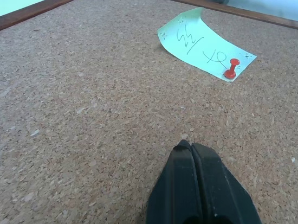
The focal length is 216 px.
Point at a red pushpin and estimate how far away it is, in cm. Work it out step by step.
Pixel: (232, 69)
Endpoints: (228, 78), (237, 59)
Size in the image = √((237 − 228)² + (78 − 59)²) = 21 px
Real size ≈ 1.4 cm
Depth = focal length × real size ÷ size in the image = 216 × 1.4 ÷ 21 = 14.4 cm
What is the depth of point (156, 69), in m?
0.154
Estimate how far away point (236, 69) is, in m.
0.163
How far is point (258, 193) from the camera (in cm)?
9.7
